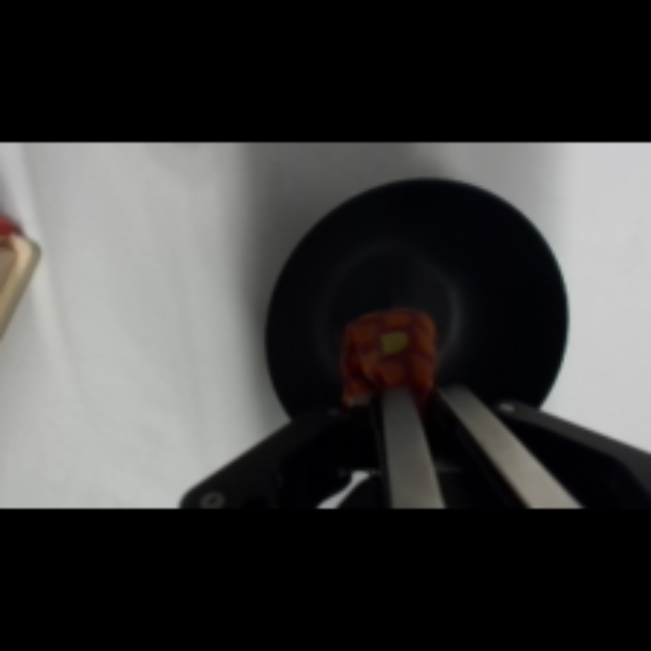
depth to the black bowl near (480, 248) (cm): 22.1
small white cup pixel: Not in view.
